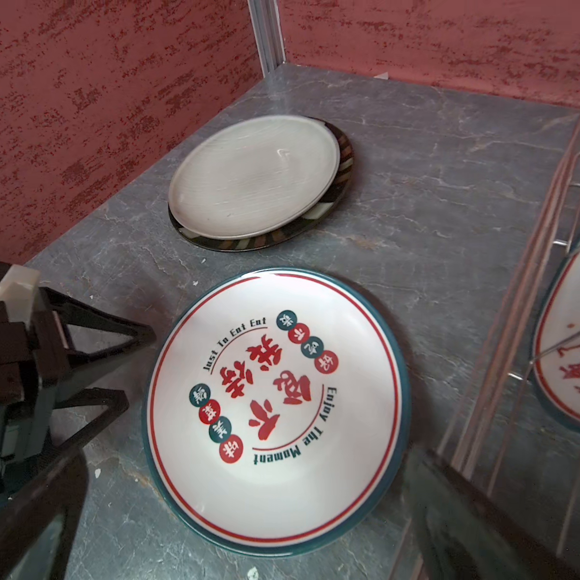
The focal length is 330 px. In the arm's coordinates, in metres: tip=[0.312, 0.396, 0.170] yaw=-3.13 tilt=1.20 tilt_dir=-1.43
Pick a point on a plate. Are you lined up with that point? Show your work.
Plate: at (277, 405)
Going straight down, the gripper lands at: (307, 524)
Offset right in the image ≈ -0.014 m
Offset up in the image ≈ 0.070 m
Image right, in the arm's axes = (cos(yaw), sin(yaw)) = (cos(-3.13), sin(-3.13)) = (-1.000, -0.012)
Image up, in the arm's axes = (-sin(yaw), cos(yaw)) = (0.012, -1.000)
Move = offset right · image right + offset up · image up = -0.014 · (-1.000, -0.012) + 0.070 · (0.012, -1.000) = (0.015, -0.070) m
Target = tip + move = (0.312, 0.396) + (0.015, -0.070) = (0.327, 0.326) m
Length of the move = √(0.015² + (-0.070)²) = 0.072 m
Lined up (within 0.02 m)? 0.072 ≥ 0.02, so no
